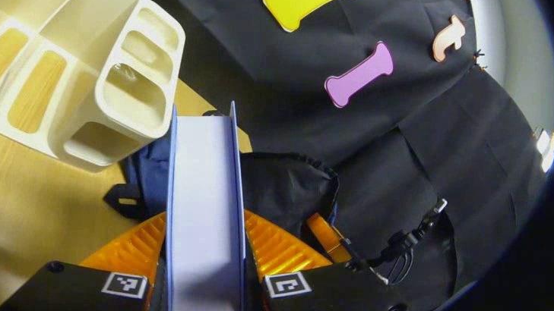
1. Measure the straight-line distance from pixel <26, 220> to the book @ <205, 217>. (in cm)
23.5
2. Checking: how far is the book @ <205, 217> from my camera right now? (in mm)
114
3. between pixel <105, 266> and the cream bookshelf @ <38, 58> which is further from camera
cream bookshelf @ <38, 58>
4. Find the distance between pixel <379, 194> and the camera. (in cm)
99.0
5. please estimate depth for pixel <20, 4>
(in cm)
12.3
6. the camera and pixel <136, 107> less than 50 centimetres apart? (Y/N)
Y
